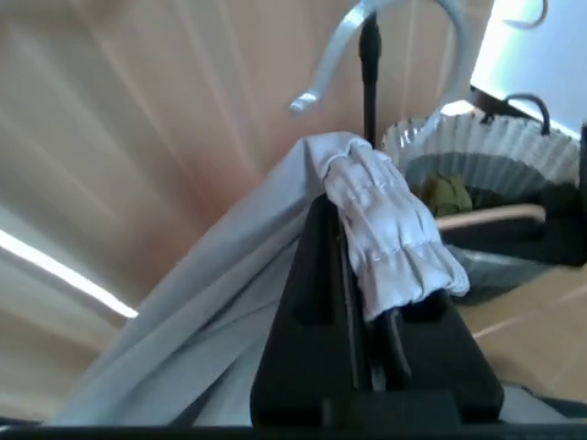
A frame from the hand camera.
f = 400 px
Q1. Checking: how far is the spot at (62, 155) from my camera right now, in centimetres?
A1. The spot at (62, 155) sits about 61.6 cm away.

Q2. How much farther away does the spot at (499, 166) sit than the spot at (45, 358), in centimetres?
A2. 19.2 cm behind.

Q3. Between the spot at (513, 58) and the spot at (14, 223), which is at greater depth?
A3. My answer is the spot at (513, 58).

Q4. depth of the spot at (586, 379)
Report lengths in centimetres.
A4. 99.9 cm, roughly.

